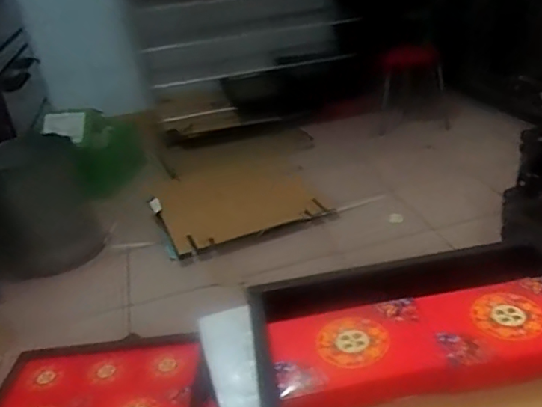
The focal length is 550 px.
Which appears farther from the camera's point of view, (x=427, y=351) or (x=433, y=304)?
(x=433, y=304)

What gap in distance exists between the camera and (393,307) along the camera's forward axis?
69.7cm

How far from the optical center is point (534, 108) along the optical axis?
130.3cm

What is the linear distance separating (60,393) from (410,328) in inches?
35.18

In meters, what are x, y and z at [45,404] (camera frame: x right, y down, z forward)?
(-0.489, 0.439, 1.217)

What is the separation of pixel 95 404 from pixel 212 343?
575 millimetres

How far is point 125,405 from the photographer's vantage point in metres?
1.131

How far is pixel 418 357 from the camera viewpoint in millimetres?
618

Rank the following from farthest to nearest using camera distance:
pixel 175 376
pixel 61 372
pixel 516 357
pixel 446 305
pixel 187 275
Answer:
pixel 187 275, pixel 61 372, pixel 175 376, pixel 446 305, pixel 516 357

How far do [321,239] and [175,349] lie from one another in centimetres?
125.5

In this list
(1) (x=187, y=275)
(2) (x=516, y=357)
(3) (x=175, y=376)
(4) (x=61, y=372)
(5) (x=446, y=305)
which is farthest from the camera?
(1) (x=187, y=275)

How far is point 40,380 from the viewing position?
126.8 centimetres

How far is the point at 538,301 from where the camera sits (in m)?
0.669

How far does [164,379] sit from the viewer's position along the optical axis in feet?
3.845

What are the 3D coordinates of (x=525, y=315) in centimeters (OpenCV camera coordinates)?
(31.5, 13.8, 64.6)

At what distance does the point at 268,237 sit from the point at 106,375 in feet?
4.209

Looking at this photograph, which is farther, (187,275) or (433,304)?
(187,275)

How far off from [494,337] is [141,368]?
83.9 centimetres

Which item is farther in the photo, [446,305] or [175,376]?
[175,376]

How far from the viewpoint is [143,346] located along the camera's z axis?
4.302 ft

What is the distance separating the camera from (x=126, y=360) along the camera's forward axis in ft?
4.152

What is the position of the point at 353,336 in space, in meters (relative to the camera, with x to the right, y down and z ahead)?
(0.101, 0.163, 0.658)

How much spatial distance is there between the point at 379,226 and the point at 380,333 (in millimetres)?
1708
